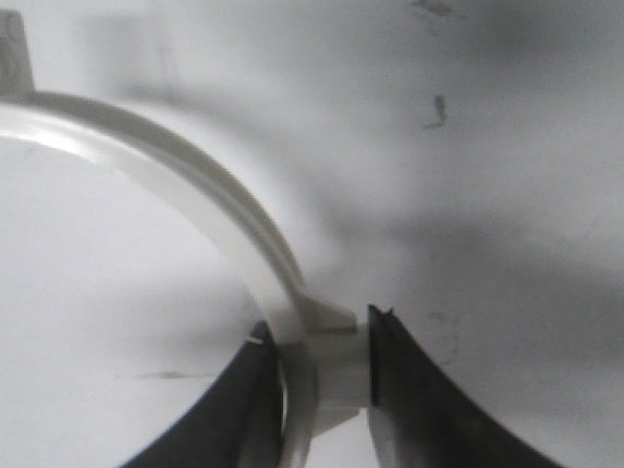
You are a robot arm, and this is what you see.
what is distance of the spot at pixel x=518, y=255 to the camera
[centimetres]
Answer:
14.7cm
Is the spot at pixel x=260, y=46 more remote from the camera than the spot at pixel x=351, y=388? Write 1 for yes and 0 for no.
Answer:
1
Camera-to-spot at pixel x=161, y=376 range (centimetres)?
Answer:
16.3cm
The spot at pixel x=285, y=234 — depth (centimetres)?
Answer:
14.8cm
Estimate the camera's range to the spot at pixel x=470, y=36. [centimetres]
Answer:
13.2cm
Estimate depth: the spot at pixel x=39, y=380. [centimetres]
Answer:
16.5cm
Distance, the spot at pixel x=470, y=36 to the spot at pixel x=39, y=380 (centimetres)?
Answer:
15.6cm
